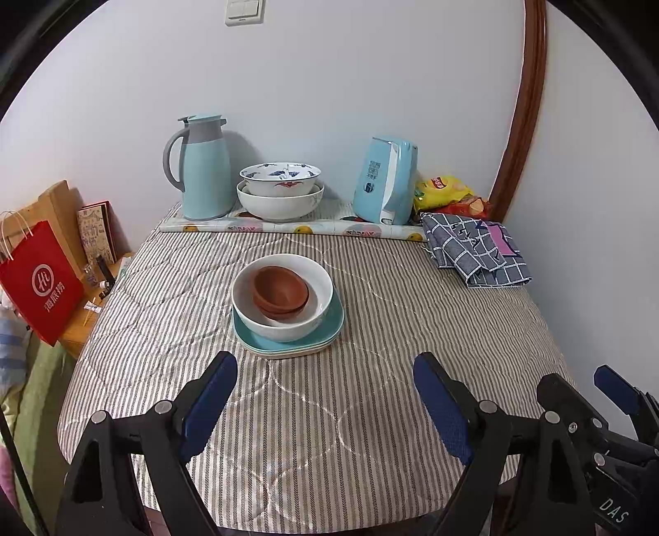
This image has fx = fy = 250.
- Which way should the blue kettle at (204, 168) slide to reach the farther side edge of the photo, right or left?
- right
- Which way must the camera pan, right or left, for the blue kettle to leave the frame without ever passing the middle?
- right
